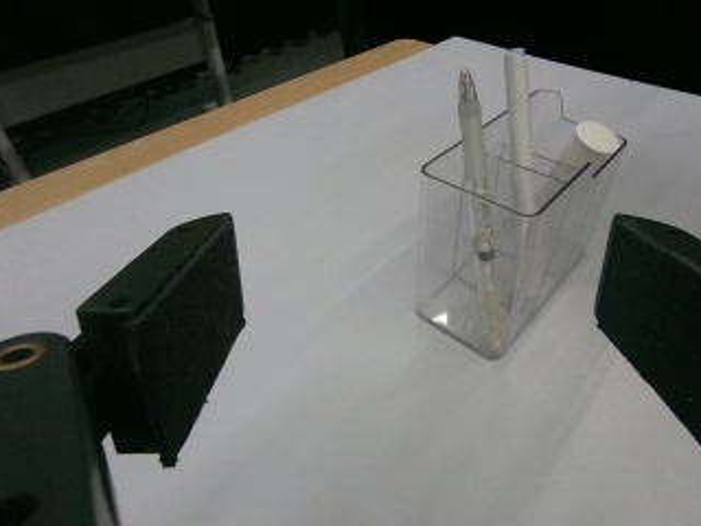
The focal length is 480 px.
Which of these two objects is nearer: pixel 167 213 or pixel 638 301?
pixel 638 301

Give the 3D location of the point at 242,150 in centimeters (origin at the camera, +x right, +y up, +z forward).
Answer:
(-10.3, 10.8, 46.3)

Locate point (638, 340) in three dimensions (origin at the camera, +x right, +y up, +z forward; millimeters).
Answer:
(57, -16, 90)

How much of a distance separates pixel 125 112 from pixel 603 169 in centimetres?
225.1

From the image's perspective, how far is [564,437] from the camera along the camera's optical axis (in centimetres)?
22.7

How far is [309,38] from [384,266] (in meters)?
2.66

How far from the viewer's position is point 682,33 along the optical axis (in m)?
0.72

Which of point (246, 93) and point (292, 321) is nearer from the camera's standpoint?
point (292, 321)

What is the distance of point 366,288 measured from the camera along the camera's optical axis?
0.31m

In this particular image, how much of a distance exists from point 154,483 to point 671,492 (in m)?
0.24

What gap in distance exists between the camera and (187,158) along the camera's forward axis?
454 millimetres

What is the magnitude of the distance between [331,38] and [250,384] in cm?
279.7

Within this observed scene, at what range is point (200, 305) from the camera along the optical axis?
86 mm

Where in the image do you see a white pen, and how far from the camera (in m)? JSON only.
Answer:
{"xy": [518, 121], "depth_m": 0.257}

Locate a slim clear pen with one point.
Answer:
(476, 187)

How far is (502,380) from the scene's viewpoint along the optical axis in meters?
0.25

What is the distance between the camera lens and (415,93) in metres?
0.54

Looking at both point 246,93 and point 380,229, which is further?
point 246,93

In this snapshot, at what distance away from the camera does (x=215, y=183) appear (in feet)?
1.39
